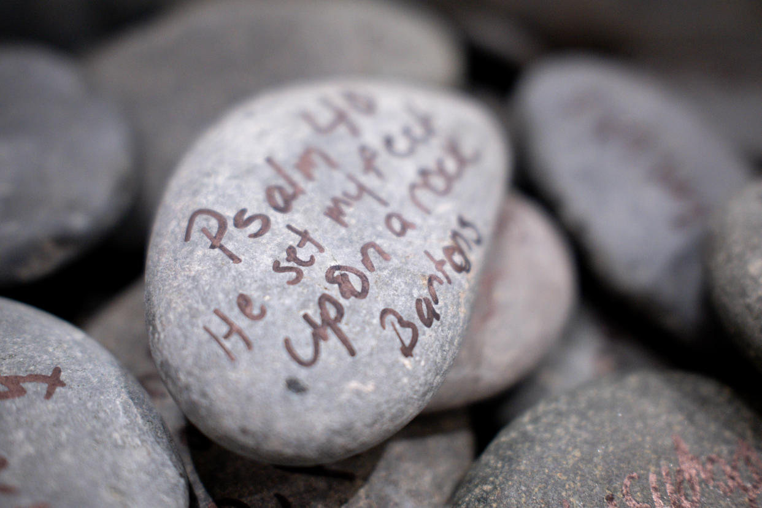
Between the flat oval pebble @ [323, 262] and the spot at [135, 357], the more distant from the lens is the spot at [135, 357].
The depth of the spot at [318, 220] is 12cm.
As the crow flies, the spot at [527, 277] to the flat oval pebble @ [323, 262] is 6cm.
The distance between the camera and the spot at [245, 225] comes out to 12cm.
